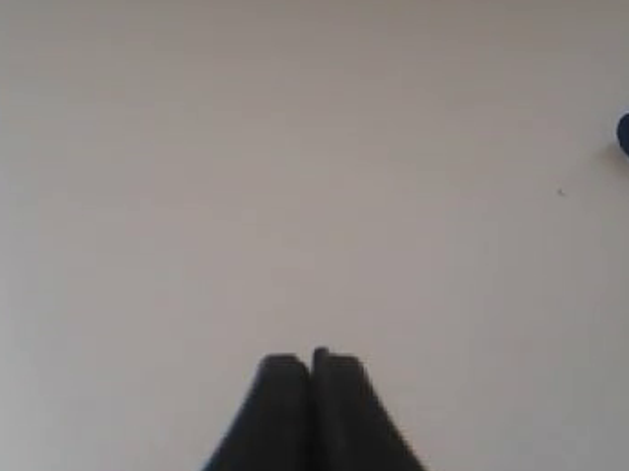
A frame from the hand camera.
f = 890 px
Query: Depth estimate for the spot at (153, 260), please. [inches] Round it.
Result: 15 in
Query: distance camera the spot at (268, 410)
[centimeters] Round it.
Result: 10 cm
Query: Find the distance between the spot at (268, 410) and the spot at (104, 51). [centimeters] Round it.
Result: 50 cm
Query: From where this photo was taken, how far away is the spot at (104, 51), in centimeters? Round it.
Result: 56 cm
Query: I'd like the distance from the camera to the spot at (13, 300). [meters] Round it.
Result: 0.37 m
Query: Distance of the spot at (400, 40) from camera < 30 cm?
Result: no
